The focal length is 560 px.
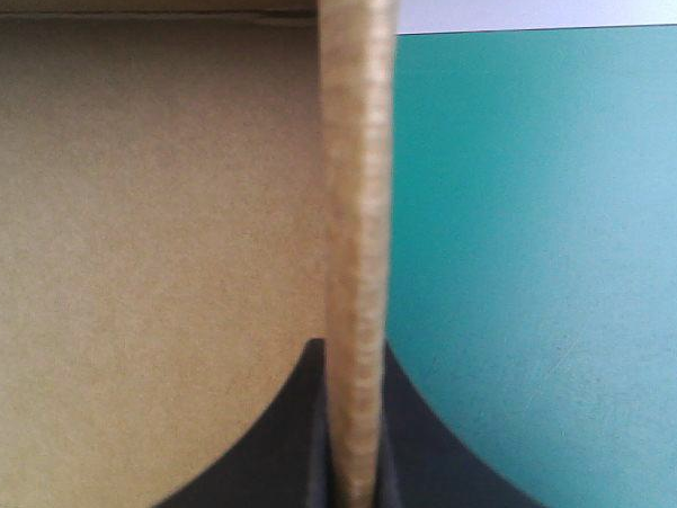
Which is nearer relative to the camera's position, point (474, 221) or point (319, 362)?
point (319, 362)

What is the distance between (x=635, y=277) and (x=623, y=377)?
2.88 inches

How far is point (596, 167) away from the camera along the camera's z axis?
17.58 inches

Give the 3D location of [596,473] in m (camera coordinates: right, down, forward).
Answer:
(0.161, 0.137, 0.356)

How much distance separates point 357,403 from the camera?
8.4 cm

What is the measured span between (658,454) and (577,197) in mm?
192

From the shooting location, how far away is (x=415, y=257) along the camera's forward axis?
0.477 m

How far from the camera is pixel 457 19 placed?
585 mm

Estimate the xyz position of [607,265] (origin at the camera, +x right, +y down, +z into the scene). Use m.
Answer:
(0.197, 0.008, 0.409)

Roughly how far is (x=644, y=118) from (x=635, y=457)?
0.262m

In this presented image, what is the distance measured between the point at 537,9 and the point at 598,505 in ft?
1.456

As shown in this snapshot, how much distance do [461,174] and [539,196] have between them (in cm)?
7.3

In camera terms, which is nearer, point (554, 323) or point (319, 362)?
point (319, 362)

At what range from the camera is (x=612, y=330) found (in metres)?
0.389

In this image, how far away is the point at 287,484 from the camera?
69 millimetres

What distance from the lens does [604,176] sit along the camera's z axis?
0.441 m

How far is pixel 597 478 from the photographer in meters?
0.354

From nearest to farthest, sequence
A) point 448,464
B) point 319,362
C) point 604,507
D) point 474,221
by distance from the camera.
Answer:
point 448,464, point 319,362, point 604,507, point 474,221

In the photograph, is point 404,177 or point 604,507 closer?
point 604,507

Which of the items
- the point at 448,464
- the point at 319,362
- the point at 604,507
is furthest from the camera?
the point at 604,507

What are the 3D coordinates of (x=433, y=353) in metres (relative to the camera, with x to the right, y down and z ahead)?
(0.073, 0.076, 0.432)

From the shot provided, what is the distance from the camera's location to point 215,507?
0.063 metres

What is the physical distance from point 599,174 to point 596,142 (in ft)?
0.103
